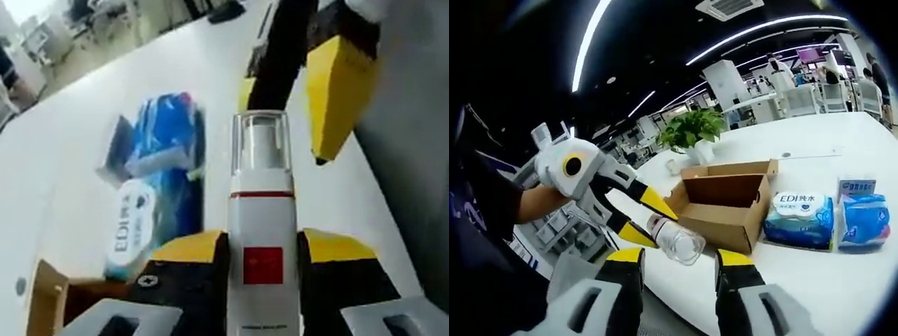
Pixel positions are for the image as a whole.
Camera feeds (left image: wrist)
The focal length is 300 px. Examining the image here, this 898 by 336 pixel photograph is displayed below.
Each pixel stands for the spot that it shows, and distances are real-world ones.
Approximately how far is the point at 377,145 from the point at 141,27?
100.42 inches

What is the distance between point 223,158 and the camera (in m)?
0.42

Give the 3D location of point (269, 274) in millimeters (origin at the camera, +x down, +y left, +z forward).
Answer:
(41, -16, 106)

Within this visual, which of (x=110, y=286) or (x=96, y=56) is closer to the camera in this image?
(x=110, y=286)

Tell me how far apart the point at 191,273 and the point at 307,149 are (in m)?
0.30

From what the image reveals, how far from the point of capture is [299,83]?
438 mm

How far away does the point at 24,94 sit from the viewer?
10.251 ft

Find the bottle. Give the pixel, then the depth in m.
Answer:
(259, 263), 0.109 m

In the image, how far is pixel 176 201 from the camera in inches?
13.77

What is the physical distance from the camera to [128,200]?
341 millimetres

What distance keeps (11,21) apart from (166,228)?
20.253 ft

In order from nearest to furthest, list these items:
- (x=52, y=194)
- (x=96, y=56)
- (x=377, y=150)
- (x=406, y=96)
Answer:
(x=406, y=96) → (x=377, y=150) → (x=52, y=194) → (x=96, y=56)

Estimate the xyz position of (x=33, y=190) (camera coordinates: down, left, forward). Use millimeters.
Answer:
(76, 443, 591)

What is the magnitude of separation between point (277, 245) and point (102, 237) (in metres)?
0.38

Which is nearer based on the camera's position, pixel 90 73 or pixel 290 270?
pixel 290 270

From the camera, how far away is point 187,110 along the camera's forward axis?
17.90 inches

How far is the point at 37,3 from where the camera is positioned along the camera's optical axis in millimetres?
4043

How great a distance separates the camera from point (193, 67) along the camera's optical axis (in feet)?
1.97
